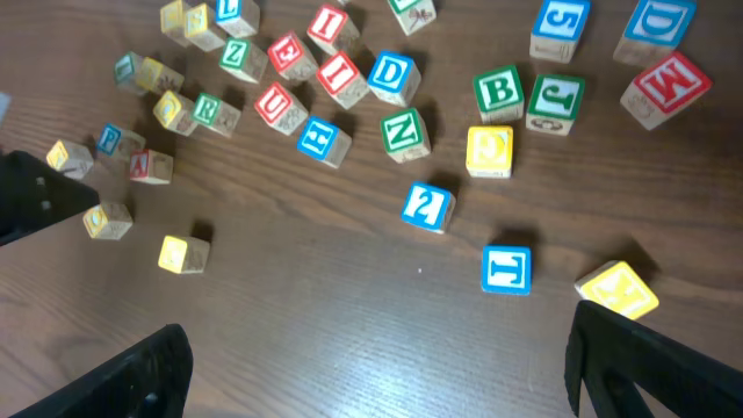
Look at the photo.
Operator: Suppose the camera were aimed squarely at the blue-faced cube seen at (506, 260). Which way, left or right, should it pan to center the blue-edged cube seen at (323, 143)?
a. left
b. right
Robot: a.
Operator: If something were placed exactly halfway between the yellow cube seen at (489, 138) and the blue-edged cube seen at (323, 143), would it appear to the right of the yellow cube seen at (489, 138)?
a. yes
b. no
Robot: b.
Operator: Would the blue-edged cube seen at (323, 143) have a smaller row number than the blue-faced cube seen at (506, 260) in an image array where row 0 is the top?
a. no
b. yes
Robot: b.
